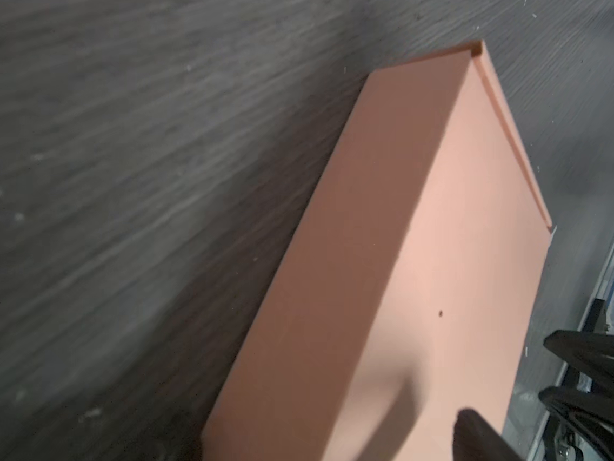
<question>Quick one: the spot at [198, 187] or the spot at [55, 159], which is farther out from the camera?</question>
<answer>spot at [198, 187]</answer>
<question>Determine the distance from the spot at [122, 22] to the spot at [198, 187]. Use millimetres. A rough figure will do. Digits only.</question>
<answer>38</answer>
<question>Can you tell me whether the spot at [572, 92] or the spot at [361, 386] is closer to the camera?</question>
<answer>spot at [361, 386]</answer>
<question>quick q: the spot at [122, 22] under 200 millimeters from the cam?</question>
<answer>yep</answer>
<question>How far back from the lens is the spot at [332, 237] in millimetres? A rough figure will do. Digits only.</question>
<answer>105</answer>
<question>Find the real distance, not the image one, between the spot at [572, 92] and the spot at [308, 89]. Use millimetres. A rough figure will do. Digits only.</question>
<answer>296</answer>
